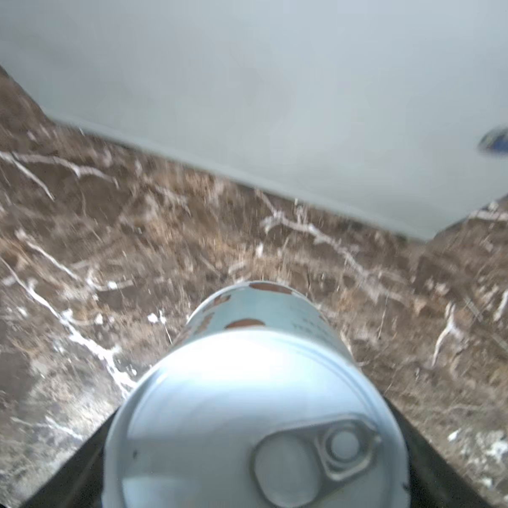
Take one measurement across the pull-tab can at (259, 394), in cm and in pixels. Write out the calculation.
True span: about 5.8 cm
Edge pixels: (130, 394), (379, 394)
Span in pixels = 379 - 130 = 249 px
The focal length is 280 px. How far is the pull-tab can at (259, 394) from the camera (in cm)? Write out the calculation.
Depth = focal length * true span / span in pixels = 280 * 5.8 / 249 = 6.5 cm
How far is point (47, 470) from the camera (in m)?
0.296
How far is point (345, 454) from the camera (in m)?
0.066
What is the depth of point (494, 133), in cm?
19.0
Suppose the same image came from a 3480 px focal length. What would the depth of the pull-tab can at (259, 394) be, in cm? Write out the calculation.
Depth = focal length * true span / span in pixels = 3480 * 5.8 / 249 = 81.1 cm
